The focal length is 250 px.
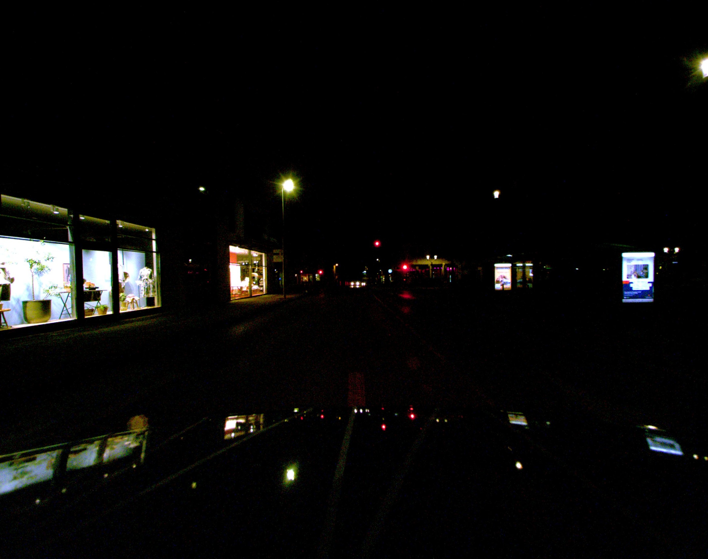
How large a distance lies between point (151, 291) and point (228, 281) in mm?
5365

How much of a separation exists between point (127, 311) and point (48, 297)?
2722 millimetres

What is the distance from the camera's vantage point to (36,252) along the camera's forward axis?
702 cm

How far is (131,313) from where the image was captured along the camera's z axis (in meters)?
9.27

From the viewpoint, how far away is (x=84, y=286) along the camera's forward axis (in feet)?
26.3

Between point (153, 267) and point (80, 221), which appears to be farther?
point (153, 267)

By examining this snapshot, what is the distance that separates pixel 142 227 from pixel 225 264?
18.6ft

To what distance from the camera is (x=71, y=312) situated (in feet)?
25.8

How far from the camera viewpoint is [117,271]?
884 centimetres

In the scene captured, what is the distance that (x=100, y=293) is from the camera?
875cm

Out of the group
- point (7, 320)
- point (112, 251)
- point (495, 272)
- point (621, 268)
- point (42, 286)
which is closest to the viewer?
point (7, 320)

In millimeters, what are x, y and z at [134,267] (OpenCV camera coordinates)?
(-8905, -604, 10042)

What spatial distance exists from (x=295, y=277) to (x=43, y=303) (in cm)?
4667

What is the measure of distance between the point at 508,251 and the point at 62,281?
42.4m

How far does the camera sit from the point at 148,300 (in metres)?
9.96

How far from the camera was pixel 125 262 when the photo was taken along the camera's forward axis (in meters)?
9.67

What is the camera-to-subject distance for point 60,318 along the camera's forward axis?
759cm

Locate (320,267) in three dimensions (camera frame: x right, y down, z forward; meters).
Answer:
(-7.45, -3.23, 52.98)

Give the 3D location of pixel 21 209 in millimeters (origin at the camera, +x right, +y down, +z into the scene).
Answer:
(-8518, -1866, 6349)

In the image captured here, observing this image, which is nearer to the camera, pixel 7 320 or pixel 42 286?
pixel 7 320

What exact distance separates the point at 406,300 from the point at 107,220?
1475cm

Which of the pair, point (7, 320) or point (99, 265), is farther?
point (99, 265)

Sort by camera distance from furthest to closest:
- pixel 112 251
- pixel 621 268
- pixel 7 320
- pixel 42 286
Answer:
1. pixel 621 268
2. pixel 112 251
3. pixel 42 286
4. pixel 7 320
